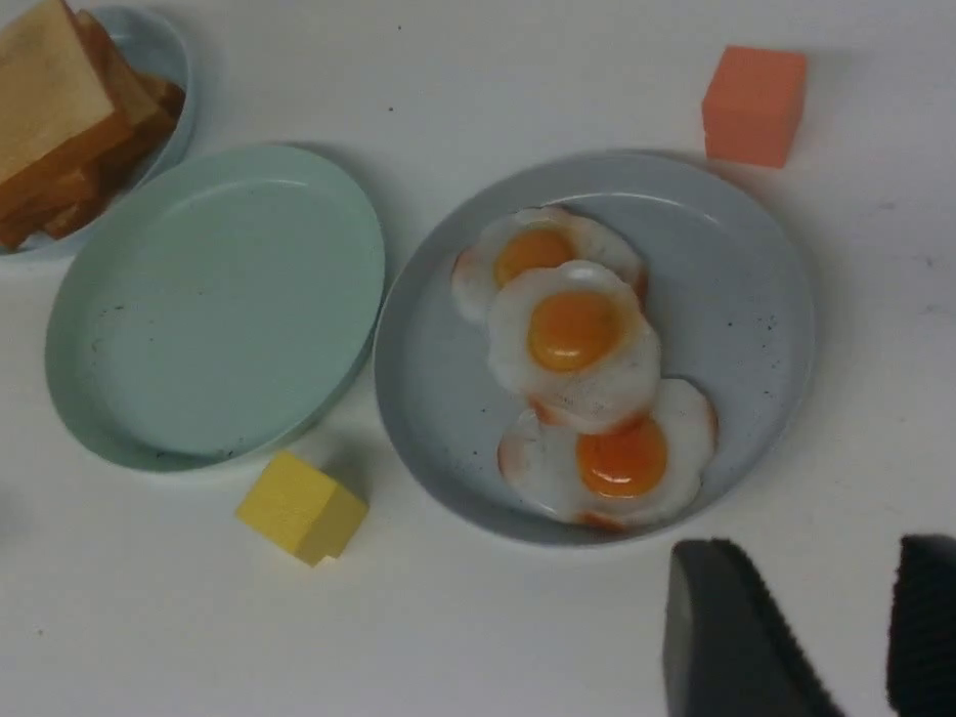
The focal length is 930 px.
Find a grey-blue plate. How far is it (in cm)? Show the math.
Pixel: (728, 305)
Opposite edges: (440, 502), (746, 196)
Apparent span = √((746 - 440)² + (502 - 196)²) = 433 px
Physical span ≈ 18.6 cm
Distance = focal length · physical span / apparent span = 930 · 18.6 / 433 = 39.9 cm
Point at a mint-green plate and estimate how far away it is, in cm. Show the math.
Pixel: (218, 303)
Opposite edges: (45, 351), (384, 266)
Apparent span = √((384 - 45)² + (351 - 266)²) = 349 px
Physical span ≈ 18.5 cm
Distance = focal length · physical span / apparent span = 930 · 18.5 / 349 = 49.3 cm
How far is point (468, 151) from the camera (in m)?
0.481
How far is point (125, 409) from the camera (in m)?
0.475
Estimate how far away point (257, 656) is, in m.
0.400
